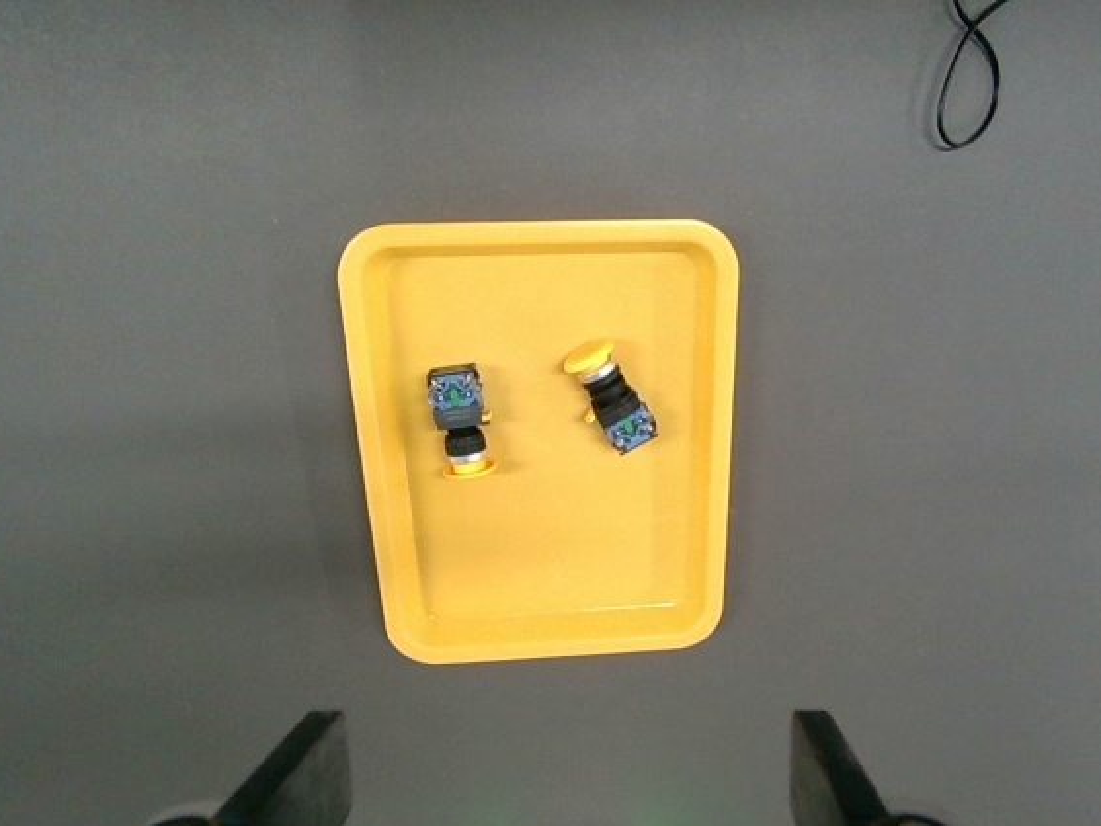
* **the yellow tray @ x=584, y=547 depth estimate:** 61.2 cm
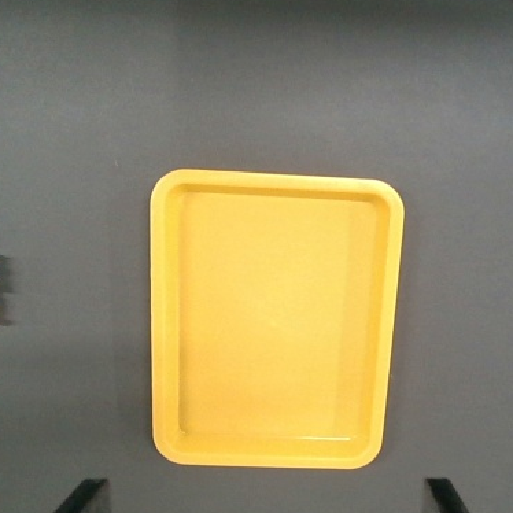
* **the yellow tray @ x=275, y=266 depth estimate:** 59.3 cm
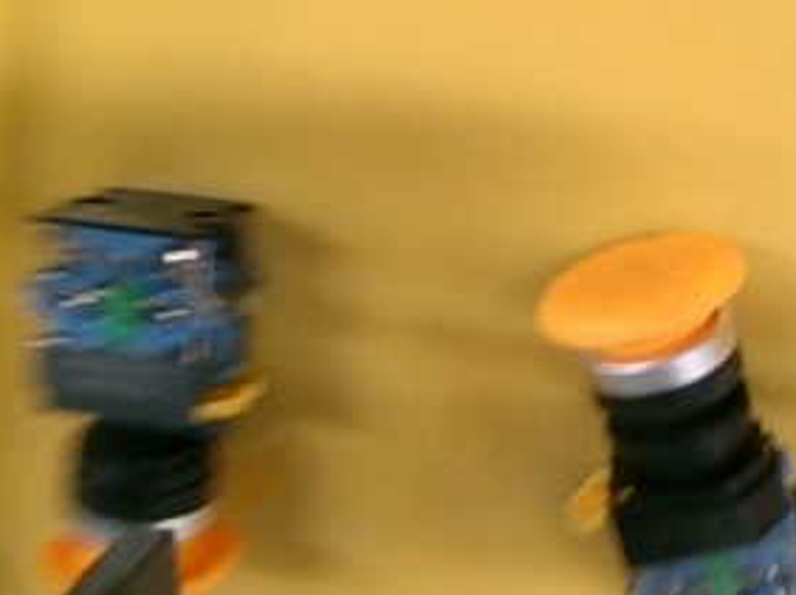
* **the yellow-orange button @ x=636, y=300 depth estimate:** 19.6 cm
